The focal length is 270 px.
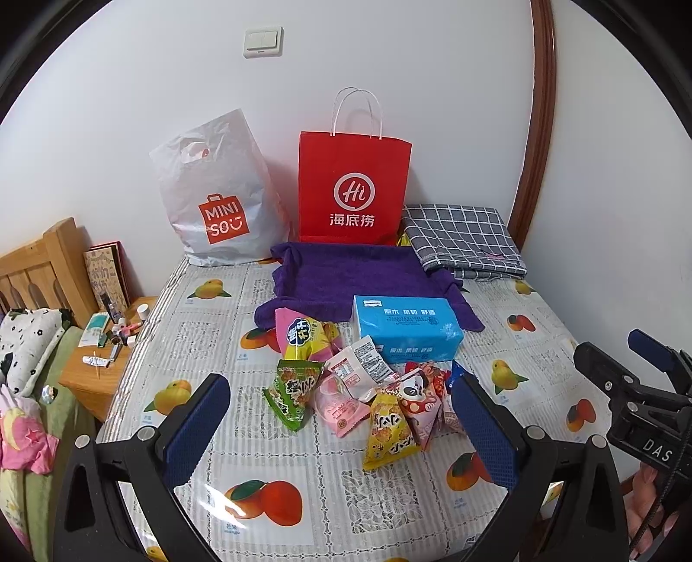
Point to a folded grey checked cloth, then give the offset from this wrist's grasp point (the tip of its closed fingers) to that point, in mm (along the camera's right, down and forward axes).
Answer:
(462, 238), offset (313, -195, 493)

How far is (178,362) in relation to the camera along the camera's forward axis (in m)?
0.333

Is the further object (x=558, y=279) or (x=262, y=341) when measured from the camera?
(x=558, y=279)

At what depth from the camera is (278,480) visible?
228 mm

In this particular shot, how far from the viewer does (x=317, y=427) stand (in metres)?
0.286

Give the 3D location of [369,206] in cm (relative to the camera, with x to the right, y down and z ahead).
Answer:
(5.9, -19.9, 53.7)

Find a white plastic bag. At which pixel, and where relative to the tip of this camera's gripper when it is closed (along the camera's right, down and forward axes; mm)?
[216, 194], offset (-237, -234, 304)

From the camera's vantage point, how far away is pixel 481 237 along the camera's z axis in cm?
64.2

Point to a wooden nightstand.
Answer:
(104, 373)

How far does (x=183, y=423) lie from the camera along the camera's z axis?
69 millimetres

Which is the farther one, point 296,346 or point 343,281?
point 343,281

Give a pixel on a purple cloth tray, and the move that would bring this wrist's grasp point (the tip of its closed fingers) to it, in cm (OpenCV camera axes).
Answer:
(355, 276), offset (2.8, -8.2, 40.4)

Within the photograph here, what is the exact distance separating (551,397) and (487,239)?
0.462m

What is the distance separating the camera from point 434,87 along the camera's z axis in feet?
1.581

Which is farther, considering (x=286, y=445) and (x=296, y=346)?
(x=296, y=346)

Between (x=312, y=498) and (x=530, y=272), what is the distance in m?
0.883

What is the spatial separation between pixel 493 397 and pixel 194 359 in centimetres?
44.2

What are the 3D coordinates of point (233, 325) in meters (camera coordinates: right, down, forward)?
(-0.175, 0.041, 0.406)

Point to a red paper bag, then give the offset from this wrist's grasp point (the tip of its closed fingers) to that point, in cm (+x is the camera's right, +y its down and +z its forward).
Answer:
(355, 190), offset (2.8, -25.9, 37.9)

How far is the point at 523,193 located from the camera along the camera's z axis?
0.660 metres

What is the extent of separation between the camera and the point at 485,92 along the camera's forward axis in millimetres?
484

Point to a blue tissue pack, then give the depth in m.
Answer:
(406, 330), 0.348 m

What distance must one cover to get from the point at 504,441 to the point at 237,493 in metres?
0.267
